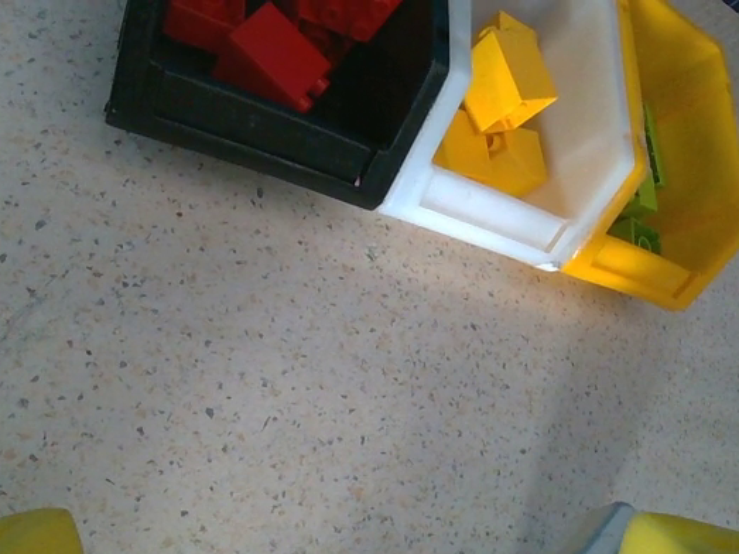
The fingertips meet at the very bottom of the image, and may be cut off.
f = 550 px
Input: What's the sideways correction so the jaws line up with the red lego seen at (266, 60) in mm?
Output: To be in line with the red lego seen at (266, 60), the fingertips should slide 37mm to the left.
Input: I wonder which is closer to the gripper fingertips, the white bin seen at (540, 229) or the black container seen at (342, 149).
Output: Between the white bin seen at (540, 229) and the black container, my fingertips are closest to the black container.
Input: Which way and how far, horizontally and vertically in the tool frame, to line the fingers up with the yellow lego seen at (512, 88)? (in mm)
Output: To center the yellow lego seen at (512, 88) on the tool axis, the gripper moves 78mm to the right and 60mm up.
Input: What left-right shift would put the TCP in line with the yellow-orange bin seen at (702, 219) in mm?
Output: The TCP must translate sideways to align with the yellow-orange bin seen at (702, 219), by 230mm to the right.
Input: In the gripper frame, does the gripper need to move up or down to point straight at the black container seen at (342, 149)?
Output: In the gripper's frame, pointing straight at the black container seen at (342, 149) requires the gripper to move up.
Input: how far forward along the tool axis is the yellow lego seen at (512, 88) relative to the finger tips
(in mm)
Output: Measured along the approach axis, the fingertips are short of the yellow lego seen at (512, 88) by 227mm.
